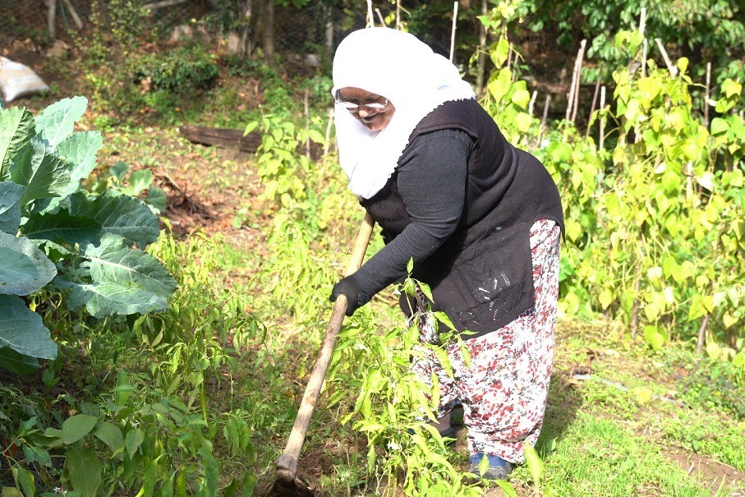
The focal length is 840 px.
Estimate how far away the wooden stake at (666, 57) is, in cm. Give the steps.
Opposite edges: (656, 38), (676, 76)
Physical size: about 22.4 cm
Apparent size = sqrt((676 - 656)^2 + (76 - 38)^2) = 43 px
Distance = focal length * physical size / apparent size = 840 * 22.4 / 43 = 437.6 cm
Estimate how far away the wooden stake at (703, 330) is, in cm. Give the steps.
Opposite edges: (707, 313), (699, 353)
Physical size: about 22.0 cm
Apparent size = sqrt((707 - 699)^2 + (353 - 313)^2) = 41 px
Distance = focal length * physical size / apparent size = 840 * 22.0 / 41 = 450.7 cm
